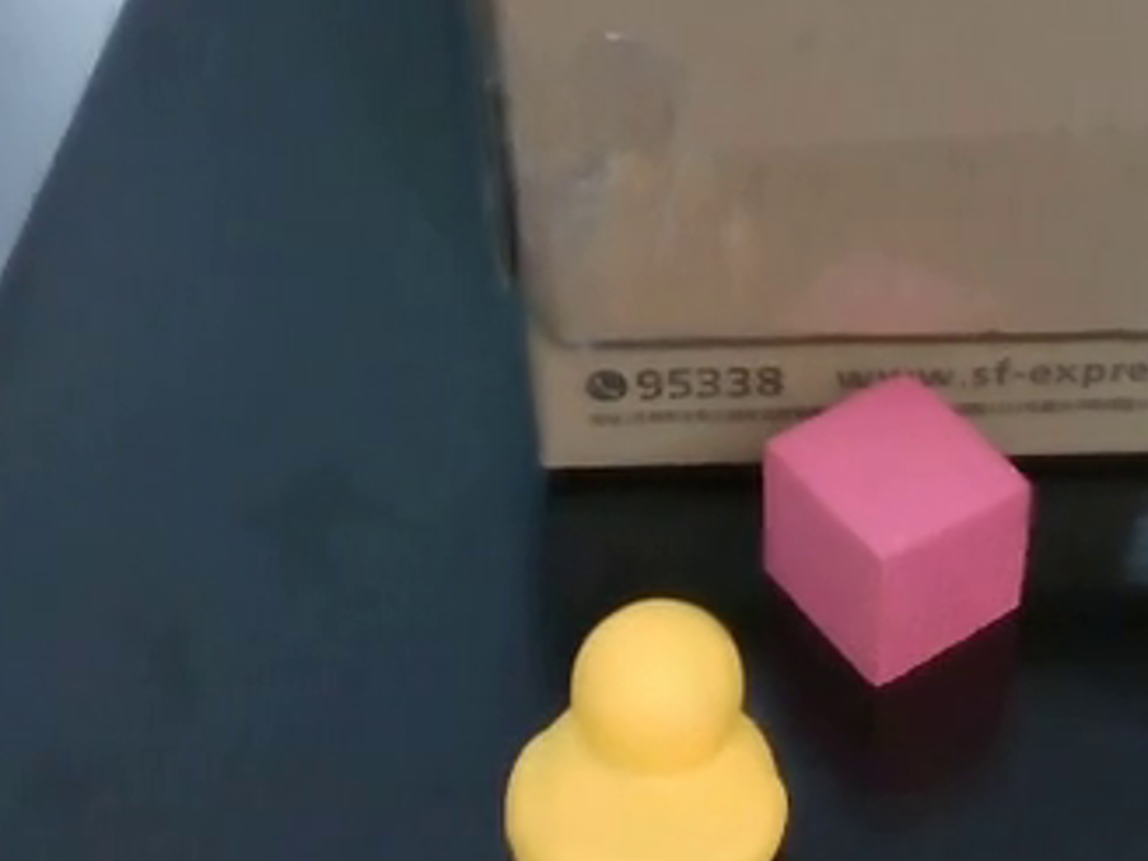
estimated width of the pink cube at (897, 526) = 2.0 in.
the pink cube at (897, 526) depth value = 14.7 in.
